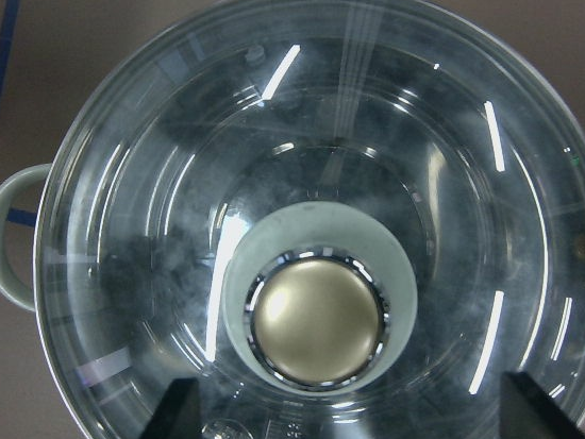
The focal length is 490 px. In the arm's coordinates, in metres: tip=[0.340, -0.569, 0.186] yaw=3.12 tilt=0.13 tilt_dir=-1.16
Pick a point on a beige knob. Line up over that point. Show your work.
Beige knob: at (317, 318)
Going straight down, the gripper lands at: (346, 385)
Error right in the image: about -0.009 m
Error up in the image: about 0.025 m
Image right, in the arm's axes = (cos(yaw), sin(yaw)) = (cos(3.12), sin(3.12)) = (-1.000, 0.022)
Image up, in the arm's axes = (-sin(yaw), cos(yaw)) = (-0.022, -1.000)
Move = error right * image right + error up * image up = -0.009 * (-1.000, 0.022) + 0.025 * (-0.022, -1.000) = (0.008, -0.025) m
Target = tip + move = (0.340, -0.569) + (0.008, -0.025) = (0.348, -0.594) m
Distance to move = sqrt(0.008^2 + (-0.025)^2) = 0.026 m
Lined up already (within 0.02 m)? 0.026 >= 0.02, so no
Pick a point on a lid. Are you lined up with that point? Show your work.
Lid: at (326, 208)
Going straight down, the gripper lands at: (346, 385)
Error right in the image: about -0.006 m
Error up in the image: about 0.057 m
Image right, in the arm's axes = (cos(yaw), sin(yaw)) = (cos(3.12), sin(3.12)) = (-1.000, 0.022)
Image up, in the arm's axes = (-sin(yaw), cos(yaw)) = (-0.022, -1.000)
Move = error right * image right + error up * image up = -0.006 * (-1.000, 0.022) + 0.057 * (-0.022, -1.000) = (0.005, -0.057) m
Target = tip + move = (0.340, -0.569) + (0.005, -0.057) = (0.345, -0.626) m
Distance to move = sqrt(0.005^2 + (-0.057)^2) = 0.057 m
Lined up (within 0.02 m)? 0.057 >= 0.02, so no
